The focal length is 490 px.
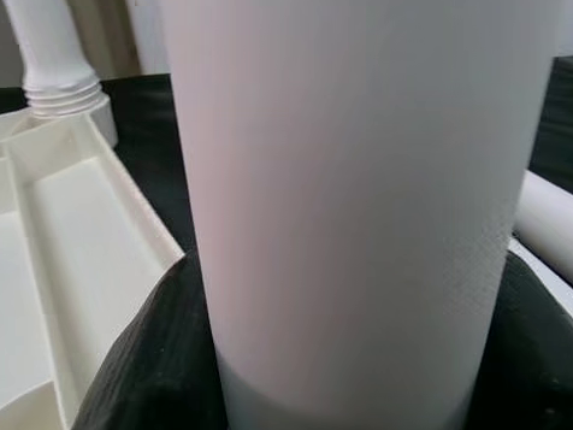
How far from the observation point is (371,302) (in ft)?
0.17

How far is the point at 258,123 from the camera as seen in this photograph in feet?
0.17

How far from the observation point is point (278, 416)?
0.06 metres

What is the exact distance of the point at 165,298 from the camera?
70 mm

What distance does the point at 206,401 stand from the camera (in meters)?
0.06

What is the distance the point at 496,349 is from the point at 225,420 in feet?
0.12

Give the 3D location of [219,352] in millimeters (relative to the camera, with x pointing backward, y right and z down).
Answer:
(-63, -9, 18)

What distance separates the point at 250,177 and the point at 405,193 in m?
0.02

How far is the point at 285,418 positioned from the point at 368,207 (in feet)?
0.10

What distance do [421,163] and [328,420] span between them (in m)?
0.03

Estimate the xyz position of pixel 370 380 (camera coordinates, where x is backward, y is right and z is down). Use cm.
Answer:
(-5.6, 1.0, 1.9)

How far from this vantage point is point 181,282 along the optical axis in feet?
0.23

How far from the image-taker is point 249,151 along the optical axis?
51mm

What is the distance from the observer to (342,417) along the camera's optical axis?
5.8cm

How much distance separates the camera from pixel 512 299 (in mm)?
64

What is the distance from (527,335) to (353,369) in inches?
0.87

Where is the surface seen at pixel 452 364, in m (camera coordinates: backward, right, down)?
(-0.057, 0.019, 0.017)

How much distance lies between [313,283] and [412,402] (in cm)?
2.0
